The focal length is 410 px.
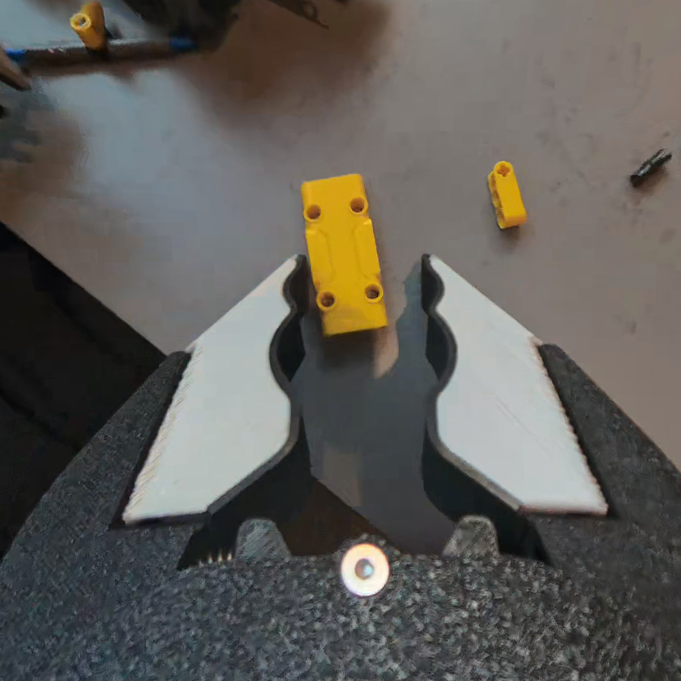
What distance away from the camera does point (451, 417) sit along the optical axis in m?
0.078

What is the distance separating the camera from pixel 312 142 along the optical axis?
15.6cm

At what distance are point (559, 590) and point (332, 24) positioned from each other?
0.195 m

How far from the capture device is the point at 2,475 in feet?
0.828

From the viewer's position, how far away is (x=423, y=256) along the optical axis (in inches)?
5.52

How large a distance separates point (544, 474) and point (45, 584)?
72 millimetres

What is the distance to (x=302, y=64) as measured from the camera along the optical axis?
6.26 inches

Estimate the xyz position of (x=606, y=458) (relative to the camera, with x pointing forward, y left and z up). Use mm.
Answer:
(69, -46, -19)

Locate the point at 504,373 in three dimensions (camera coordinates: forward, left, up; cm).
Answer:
(8.6, -3.5, -0.6)

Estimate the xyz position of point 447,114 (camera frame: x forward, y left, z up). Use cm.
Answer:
(15.3, -4.4, 9.0)

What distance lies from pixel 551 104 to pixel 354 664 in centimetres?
18.4

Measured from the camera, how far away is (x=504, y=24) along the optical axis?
154mm

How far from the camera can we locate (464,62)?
0.154 m

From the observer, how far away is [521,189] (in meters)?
0.149

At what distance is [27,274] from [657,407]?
1.140 ft

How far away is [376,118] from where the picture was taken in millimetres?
155
